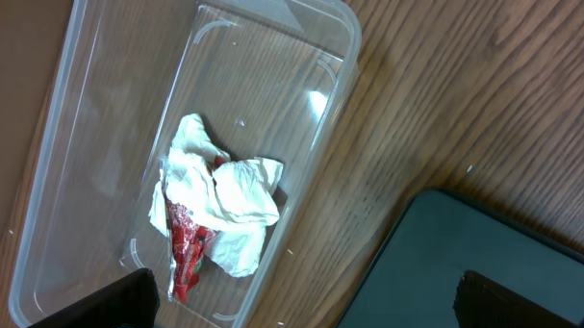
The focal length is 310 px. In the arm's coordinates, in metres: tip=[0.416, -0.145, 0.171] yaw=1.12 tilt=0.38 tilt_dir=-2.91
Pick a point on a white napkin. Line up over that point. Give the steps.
White napkin: at (232, 207)
Going straight down, the gripper lands at: (357, 186)
Error right in the image ≈ -0.100 m
Error up in the image ≈ -0.017 m
Image right, in the arm's axes = (cos(yaw), sin(yaw)) = (cos(1.12), sin(1.12)) = (0.436, 0.900)
Image up, in the arm's axes = (-sin(yaw), cos(yaw)) = (-0.900, 0.436)
Move = error right * image right + error up * image up = -0.100 * (0.436, 0.900) + (-0.017) * (-0.900, 0.436) = (-0.028, -0.097) m
Goal = tip + move = (0.416, -0.145) + (-0.028, -0.097) = (0.388, -0.242) m
Length of the move = sqrt((-0.028)^2 + (-0.097)^2) = 0.101 m
Lined up before the move (within 0.02 m)? 0.101 >= 0.02, so no
